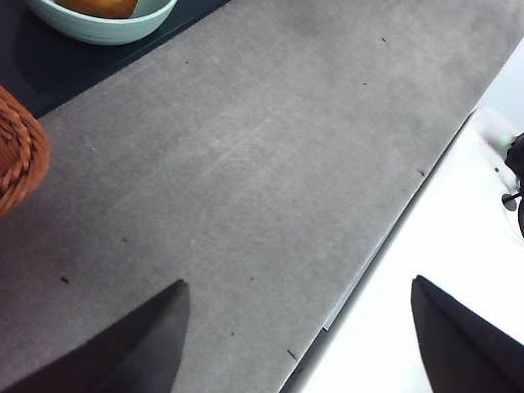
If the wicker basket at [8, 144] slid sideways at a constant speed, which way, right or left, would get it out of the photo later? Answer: right
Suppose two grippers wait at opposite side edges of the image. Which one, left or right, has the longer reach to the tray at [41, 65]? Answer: right
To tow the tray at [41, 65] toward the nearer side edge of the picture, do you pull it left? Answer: yes
